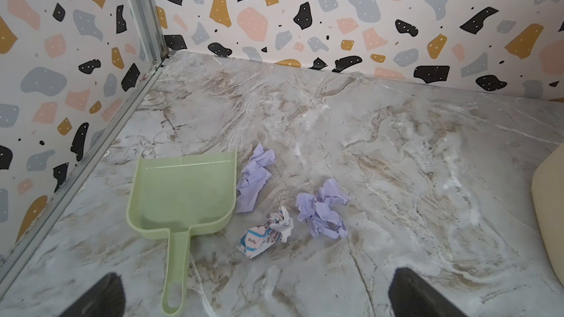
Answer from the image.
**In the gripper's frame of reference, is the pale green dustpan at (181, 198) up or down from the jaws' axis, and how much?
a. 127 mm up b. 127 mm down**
b

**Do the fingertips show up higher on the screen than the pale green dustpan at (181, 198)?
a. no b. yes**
a

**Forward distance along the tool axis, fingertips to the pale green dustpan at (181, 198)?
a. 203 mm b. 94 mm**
a

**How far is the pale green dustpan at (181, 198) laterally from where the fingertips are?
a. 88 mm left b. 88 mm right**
a

